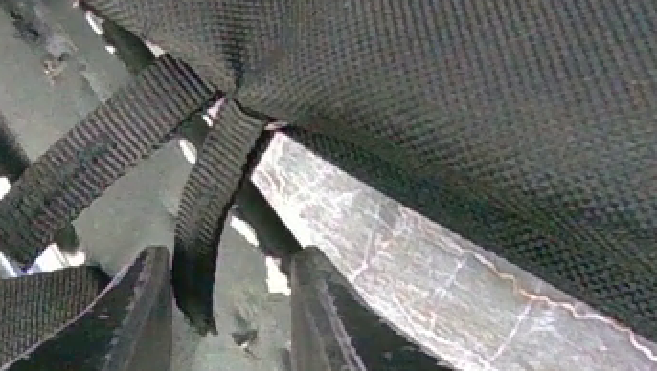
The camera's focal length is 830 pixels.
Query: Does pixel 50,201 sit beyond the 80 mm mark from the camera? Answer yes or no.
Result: yes
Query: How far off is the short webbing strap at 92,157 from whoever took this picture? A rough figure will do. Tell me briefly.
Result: The depth of the short webbing strap at 92,157 is 152 mm.
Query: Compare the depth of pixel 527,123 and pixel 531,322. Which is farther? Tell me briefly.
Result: Between pixel 527,123 and pixel 531,322, the greater distance from the camera belongs to pixel 531,322.
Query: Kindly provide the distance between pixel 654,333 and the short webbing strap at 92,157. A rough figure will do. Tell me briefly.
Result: Pixel 654,333 and the short webbing strap at 92,157 sit about 101 mm from each other.
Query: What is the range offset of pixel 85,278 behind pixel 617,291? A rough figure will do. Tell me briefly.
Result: The additional distance from the camera to pixel 85,278, beyond pixel 617,291, is 55 mm.
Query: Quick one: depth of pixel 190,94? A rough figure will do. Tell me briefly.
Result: Along the camera's viewing axis, pixel 190,94 is 153 mm out.
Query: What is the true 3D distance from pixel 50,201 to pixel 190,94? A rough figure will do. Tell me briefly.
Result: Measured point to point, pixel 50,201 and pixel 190,94 are 34 mm apart.
